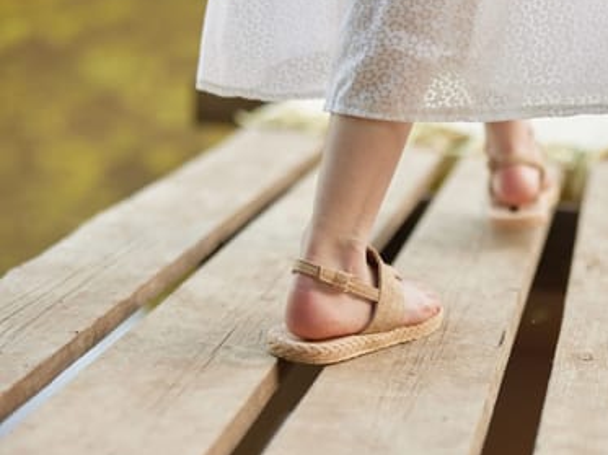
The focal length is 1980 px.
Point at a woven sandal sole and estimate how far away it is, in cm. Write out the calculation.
Location: (346, 343)
Opposite edges: (268, 351), (439, 326)
Apparent span = √((439 − 268)² + (351 − 326)²) = 173 px
Actual span ≈ 17.3 cm
Depth = focal length × actual span / apparent span = 1980 × 17.3 / 173 = 198.0 cm
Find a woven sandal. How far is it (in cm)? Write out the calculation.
Location: (370, 333)
Opposite edges: (268, 344), (440, 307)
Apparent span = √((440 − 268)² + (344 − 307)²) = 176 px
Actual span ≈ 18.0 cm
Depth = focal length × actual span / apparent span = 1980 × 18.0 / 176 = 202.5 cm
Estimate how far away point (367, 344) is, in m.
2.013
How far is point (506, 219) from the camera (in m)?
2.582
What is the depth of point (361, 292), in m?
2.003
